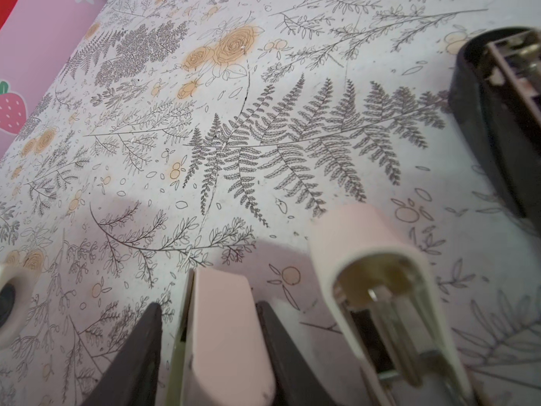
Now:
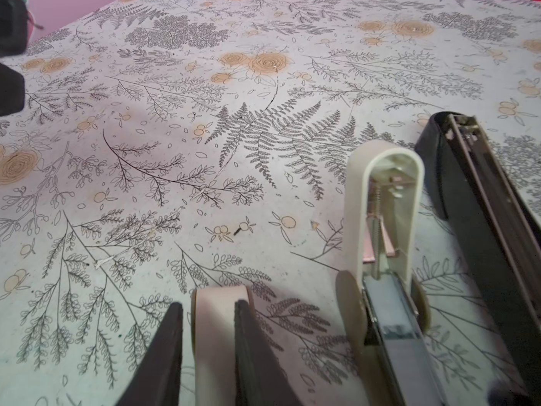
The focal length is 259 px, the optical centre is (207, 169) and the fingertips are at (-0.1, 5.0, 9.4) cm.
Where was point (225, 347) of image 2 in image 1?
out of view
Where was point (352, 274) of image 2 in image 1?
[374, 387]
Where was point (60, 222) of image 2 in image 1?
[69, 331]
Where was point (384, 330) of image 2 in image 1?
out of view
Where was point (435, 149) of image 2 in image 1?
[478, 106]
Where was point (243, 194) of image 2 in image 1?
[232, 247]
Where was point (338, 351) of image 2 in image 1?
out of view
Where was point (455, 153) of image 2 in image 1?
[512, 108]
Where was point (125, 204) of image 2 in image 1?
[119, 294]
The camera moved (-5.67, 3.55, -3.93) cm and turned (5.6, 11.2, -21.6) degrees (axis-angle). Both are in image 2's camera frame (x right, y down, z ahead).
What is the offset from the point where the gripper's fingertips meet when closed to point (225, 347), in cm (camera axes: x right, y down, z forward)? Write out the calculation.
In image 1: out of view, so can't triangulate
Estimated depth ≈ 9.6 cm
Right of the camera ≈ 0.6 cm
Down from the camera ≈ 6.2 cm
From the fingertips = (right, down, depth) - fingertips = (0.6, 6.2, 9.6) - (-0.1, 5.0, 9.4) = (0.7, 1.2, 0.2) cm
Would closing now pinch that exact spot? maybe
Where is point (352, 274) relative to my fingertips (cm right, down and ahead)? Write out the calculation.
In image 1: (374, 387)
Lens distortion: small
Without the rotation = (374, 387) rotated by (-5.6, -11.2, 21.6) degrees = (228, 455)
Shift in y = 455 - 274 = 181 px
Pixels from centre = 455 - 169 = 286 px
Depth = (focal length · move down - pixels from centre · move ahead) / shift = (259 · 3.55 - 286 · (-3.93)) / 181 = (919.45 - (-1123.98)) / 181 = 2043.43 / 181 = 11.3 cm
Right of the camera ≈ 6.3 cm
Down from the camera ≈ 4.3 cm
From the fingertips = (right, down, depth) - fingertips = (6.3, 4.3, 11.3) - (-0.1, 5.0, 9.4) = (6.4, -0.7, 1.9) cm
Would closing now pinch that exact spot? no
